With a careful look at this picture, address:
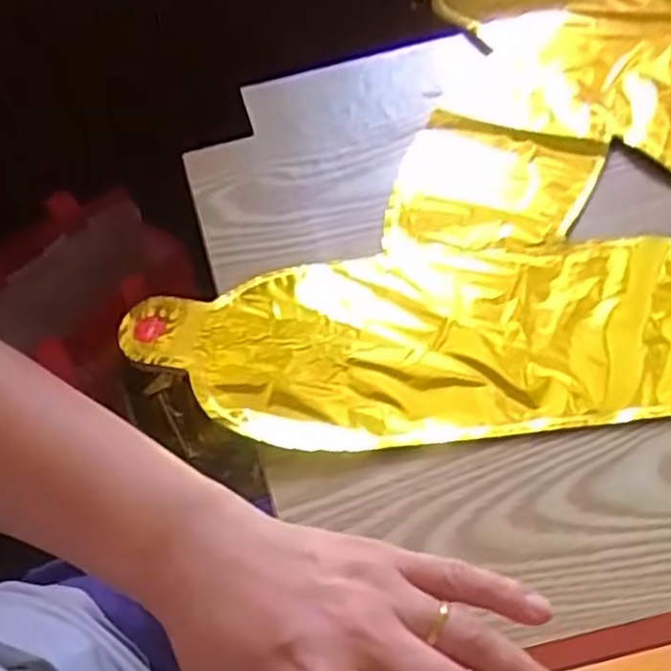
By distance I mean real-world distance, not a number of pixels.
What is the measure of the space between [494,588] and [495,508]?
57 mm

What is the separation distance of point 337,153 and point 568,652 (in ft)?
0.957

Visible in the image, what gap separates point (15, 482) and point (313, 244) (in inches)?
7.67

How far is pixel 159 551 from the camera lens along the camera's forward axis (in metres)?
0.256

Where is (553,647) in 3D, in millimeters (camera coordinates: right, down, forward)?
(83, 120, 269)

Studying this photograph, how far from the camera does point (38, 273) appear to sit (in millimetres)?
1062

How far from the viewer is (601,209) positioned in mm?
415

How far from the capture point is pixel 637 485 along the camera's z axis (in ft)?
1.025

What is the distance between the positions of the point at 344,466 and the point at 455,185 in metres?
0.173

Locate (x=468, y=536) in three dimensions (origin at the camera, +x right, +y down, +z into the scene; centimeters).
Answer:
(5.5, 8.6, 30.1)

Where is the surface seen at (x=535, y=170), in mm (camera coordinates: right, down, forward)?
(103, -79, 418)

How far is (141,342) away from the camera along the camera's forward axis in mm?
359

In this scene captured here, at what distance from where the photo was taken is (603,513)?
305mm

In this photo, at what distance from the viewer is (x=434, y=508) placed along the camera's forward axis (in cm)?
30.9

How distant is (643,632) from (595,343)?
0.136 metres

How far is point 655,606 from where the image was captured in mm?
279

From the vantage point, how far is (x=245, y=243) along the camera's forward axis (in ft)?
1.325

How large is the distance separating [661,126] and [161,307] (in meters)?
0.300
